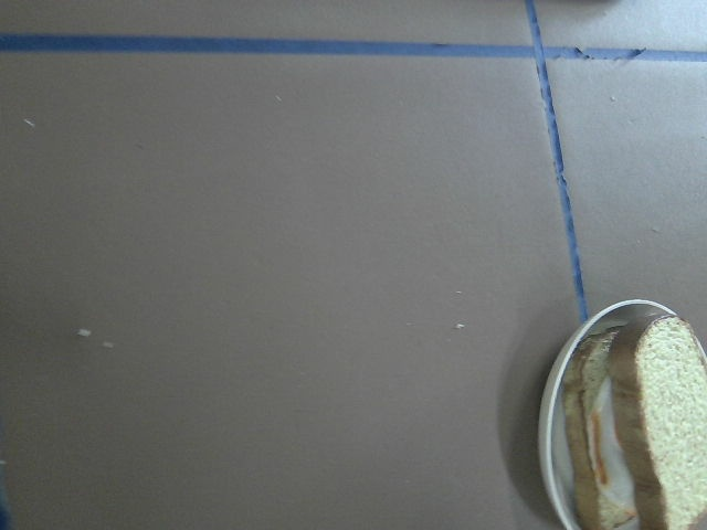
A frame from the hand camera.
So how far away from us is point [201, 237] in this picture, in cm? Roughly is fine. Looks like 29cm.
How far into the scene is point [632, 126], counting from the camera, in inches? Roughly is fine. Close to 18in.
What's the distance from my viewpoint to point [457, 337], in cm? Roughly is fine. About 37cm.
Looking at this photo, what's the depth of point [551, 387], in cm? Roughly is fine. 37cm, roughly.
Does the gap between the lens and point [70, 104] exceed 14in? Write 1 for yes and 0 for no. 0
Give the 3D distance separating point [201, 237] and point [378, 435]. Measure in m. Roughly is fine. Best guess: 0.17m.
